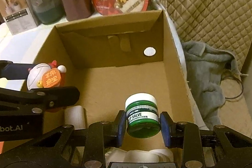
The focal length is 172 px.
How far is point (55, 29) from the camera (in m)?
0.293
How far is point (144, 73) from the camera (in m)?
0.364
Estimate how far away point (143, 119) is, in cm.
12.5
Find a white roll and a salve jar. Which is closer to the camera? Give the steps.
White roll: at (75, 116), depth ~ 28.6 cm
Salve jar: at (142, 115), depth ~ 12.8 cm
Comparison: 12.8 < 28.6
Answer: salve jar
